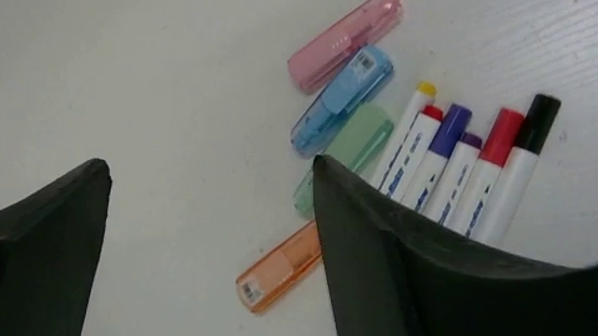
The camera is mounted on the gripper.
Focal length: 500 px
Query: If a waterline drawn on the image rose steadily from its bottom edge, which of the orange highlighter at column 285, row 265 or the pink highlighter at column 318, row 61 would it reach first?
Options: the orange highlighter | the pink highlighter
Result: the orange highlighter
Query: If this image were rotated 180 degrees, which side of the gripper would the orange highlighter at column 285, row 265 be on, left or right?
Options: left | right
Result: left
